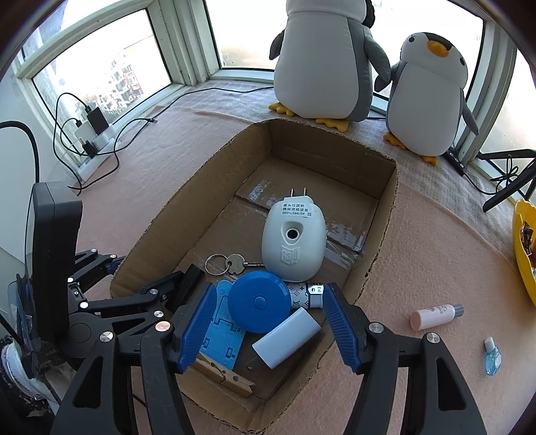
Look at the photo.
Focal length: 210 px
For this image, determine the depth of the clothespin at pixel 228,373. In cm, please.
roughly 13.1 cm
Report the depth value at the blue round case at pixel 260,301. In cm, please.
roughly 15.1 cm
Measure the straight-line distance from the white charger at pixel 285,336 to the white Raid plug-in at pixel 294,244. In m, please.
roughly 0.067 m
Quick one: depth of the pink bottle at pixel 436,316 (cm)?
roughly 13.7 cm
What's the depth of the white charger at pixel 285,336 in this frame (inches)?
roughly 5.1 in
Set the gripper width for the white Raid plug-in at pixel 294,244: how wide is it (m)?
roughly 0.051 m
